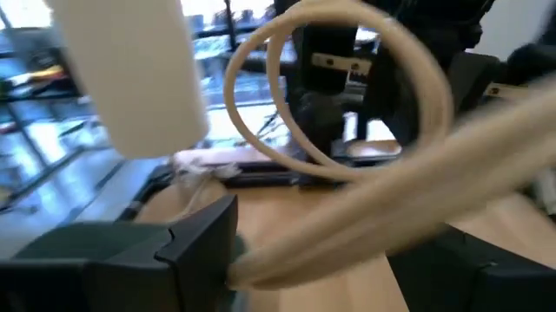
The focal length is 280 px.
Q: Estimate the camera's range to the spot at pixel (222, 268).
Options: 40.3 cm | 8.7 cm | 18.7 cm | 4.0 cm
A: 8.7 cm
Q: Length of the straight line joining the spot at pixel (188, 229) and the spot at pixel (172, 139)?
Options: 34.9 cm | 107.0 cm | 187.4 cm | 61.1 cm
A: 34.9 cm
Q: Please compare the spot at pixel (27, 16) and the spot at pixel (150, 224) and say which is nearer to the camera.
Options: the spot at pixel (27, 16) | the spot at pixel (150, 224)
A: the spot at pixel (150, 224)
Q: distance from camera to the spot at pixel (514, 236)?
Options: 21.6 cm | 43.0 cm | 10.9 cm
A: 43.0 cm
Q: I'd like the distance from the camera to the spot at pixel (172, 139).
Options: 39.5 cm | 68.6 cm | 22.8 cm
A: 39.5 cm
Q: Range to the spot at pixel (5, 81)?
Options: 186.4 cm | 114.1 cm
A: 186.4 cm
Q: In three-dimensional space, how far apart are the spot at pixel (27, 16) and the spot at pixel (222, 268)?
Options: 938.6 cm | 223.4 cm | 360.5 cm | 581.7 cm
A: 360.5 cm
